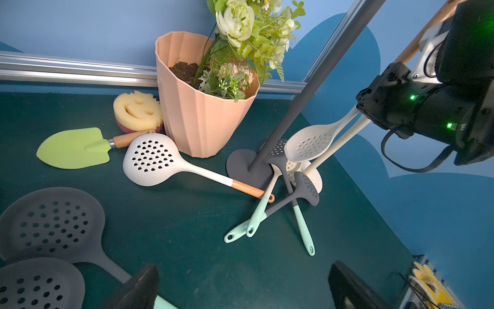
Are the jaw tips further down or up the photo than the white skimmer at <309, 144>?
down
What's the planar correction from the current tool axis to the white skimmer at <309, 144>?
14.6cm right, 4.2cm down
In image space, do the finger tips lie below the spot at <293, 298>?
no
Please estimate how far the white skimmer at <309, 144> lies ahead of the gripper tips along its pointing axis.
about 29.8cm
